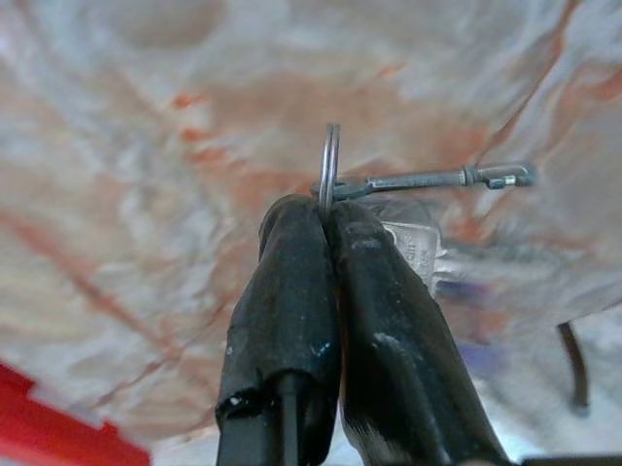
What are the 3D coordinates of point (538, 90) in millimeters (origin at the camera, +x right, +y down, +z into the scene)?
(166, -100, 278)

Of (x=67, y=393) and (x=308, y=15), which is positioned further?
(x=67, y=393)

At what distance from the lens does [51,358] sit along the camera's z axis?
0.393m

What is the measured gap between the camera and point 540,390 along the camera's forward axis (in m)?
0.792

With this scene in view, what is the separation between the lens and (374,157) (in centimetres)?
29.3

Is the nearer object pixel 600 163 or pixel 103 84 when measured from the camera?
pixel 103 84

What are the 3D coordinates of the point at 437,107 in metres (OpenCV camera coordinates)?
(0.092, -0.086, 0.274)

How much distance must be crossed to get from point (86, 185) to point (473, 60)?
0.279 meters

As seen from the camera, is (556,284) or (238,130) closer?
(238,130)

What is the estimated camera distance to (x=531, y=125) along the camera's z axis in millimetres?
296

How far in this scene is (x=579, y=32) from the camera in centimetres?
25.6

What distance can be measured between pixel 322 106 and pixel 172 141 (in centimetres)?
10.4

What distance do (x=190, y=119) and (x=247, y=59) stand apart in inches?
2.16

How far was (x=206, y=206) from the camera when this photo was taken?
0.301 m

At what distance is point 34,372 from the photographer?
403mm

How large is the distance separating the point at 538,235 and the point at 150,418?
50.2 cm

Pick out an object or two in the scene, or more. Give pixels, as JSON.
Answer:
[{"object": "metal key ring", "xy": [331, 165]}]

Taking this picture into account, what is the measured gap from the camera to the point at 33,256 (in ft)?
1.015
